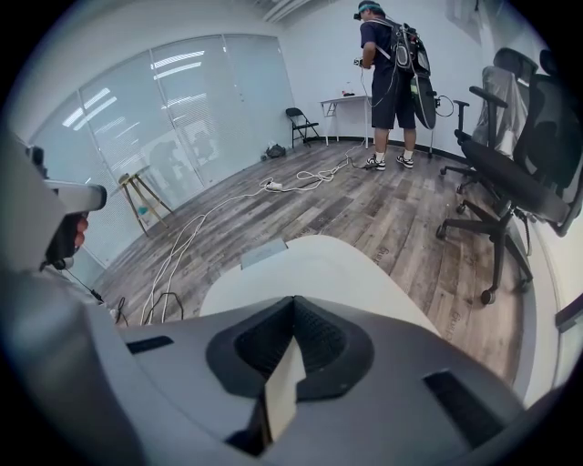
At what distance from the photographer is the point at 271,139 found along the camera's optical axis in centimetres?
233.2

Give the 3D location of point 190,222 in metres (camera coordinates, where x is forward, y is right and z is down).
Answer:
(1.229, -1.064, -0.065)

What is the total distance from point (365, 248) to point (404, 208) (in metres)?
0.45

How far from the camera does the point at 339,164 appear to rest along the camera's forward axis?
1436mm

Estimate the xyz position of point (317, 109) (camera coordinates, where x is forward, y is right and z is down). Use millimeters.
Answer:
(2161, 472, -2335)

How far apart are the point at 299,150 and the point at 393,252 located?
2359 mm

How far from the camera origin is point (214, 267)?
0.72m

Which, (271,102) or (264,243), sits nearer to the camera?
(264,243)

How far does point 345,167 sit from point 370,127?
1.34 m

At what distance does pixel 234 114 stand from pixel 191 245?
2131mm

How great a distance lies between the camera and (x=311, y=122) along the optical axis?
8.003 feet

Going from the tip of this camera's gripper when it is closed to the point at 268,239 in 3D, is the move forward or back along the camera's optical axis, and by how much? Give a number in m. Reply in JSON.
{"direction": "forward", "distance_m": 0.692}

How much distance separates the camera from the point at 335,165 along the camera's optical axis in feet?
4.72

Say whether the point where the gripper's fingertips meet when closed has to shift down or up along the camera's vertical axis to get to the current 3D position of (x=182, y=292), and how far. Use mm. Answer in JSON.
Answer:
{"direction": "down", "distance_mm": 319}

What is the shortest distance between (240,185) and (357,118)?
7.362 feet

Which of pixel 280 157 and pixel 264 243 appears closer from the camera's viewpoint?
pixel 264 243

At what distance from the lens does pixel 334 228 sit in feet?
2.44

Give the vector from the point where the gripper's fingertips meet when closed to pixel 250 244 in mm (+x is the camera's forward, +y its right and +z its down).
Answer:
(696, -249, 41)

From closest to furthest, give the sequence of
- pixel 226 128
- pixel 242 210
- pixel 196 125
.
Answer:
pixel 242 210 < pixel 196 125 < pixel 226 128

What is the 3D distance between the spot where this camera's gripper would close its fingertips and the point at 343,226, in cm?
70.4

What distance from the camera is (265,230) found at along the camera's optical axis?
86.6cm

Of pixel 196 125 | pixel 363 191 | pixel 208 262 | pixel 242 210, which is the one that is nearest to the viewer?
pixel 208 262

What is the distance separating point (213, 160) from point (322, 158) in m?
1.65

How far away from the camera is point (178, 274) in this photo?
737 mm

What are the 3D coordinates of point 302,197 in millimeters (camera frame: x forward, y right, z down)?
(1055, 75, -242)

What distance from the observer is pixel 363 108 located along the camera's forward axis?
168.2cm

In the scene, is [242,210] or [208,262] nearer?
[208,262]
